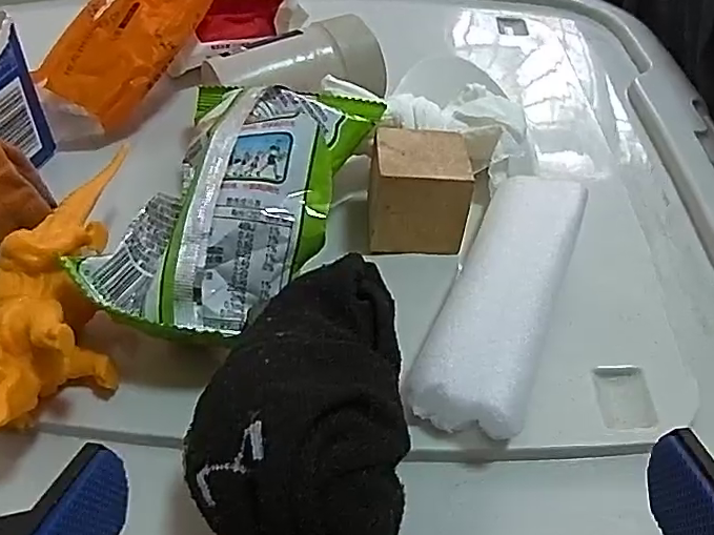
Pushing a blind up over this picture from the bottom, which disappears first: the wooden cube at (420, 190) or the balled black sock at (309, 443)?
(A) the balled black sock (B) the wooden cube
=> (A) the balled black sock
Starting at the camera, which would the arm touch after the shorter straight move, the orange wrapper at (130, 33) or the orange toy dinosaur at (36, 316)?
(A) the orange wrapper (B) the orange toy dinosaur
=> (B) the orange toy dinosaur
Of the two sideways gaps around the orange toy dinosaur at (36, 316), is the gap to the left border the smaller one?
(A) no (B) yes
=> (B) yes
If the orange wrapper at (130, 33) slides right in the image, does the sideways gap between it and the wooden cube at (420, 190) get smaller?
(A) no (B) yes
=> (B) yes
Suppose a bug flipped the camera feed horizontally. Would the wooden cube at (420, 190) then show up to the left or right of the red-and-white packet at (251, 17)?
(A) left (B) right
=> (A) left
